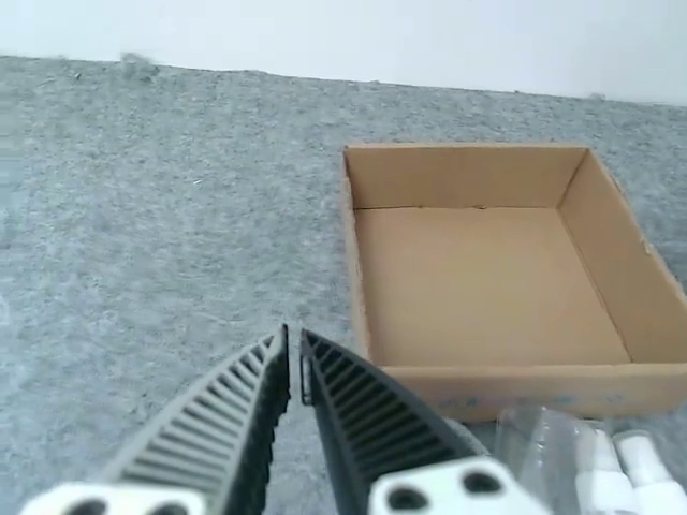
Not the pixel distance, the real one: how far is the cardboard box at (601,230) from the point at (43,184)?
37.2cm
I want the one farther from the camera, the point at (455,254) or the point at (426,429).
the point at (455,254)
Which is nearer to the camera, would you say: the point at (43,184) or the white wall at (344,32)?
the point at (43,184)
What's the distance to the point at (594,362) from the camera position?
26.9cm
